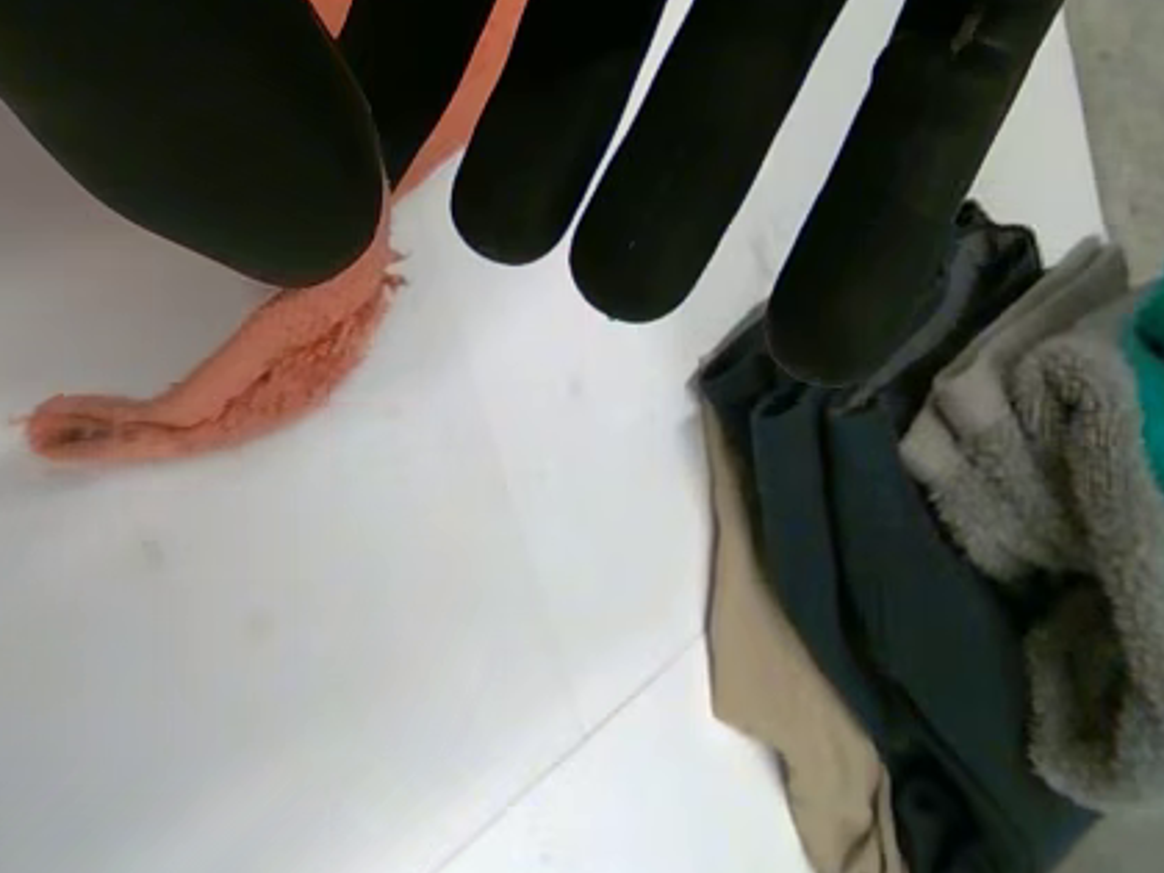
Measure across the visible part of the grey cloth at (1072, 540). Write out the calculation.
Actual size ≈ 15.7 cm
Edge pixels: (999, 319), (1159, 803)
Apparent size = √((1159 - 999)² + (803 - 319)²) = 510 px
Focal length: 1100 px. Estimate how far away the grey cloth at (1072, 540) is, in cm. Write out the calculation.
Distance from the camera = focal length × actual size / apparent size = 1100 × 15.7 / 510 = 33.9 cm
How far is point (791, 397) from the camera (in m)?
0.35
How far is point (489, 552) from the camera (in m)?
0.32
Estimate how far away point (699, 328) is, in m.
0.39
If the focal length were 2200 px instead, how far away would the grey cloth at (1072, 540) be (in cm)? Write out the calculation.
Distance from the camera = focal length × actual size / apparent size = 2200 × 15.7 / 510 = 67.7 cm
